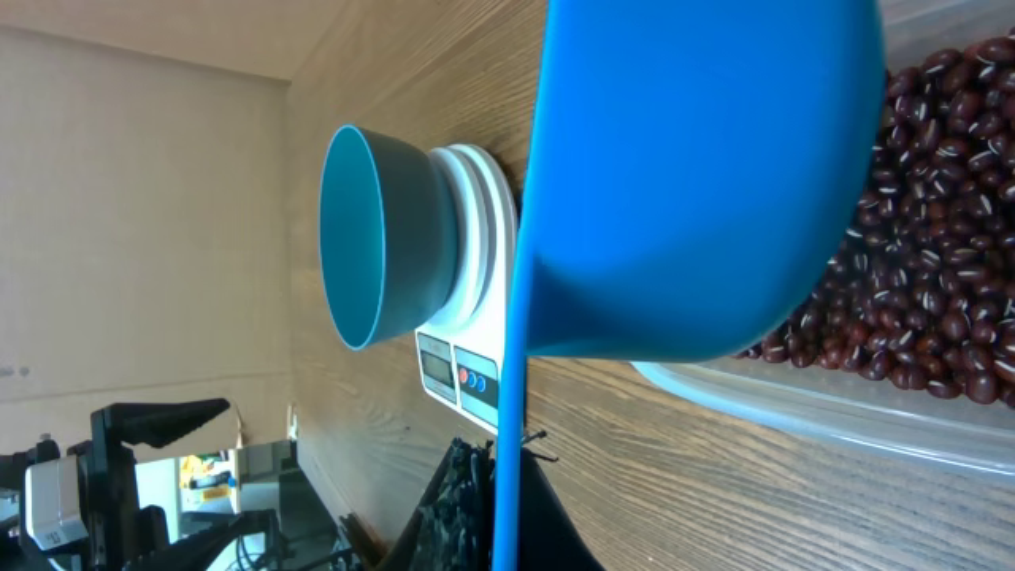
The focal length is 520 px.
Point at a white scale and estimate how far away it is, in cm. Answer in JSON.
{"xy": [460, 340], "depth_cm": 41.4}
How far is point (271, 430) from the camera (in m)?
1.136
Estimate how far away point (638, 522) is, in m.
0.291
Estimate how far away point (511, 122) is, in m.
0.383
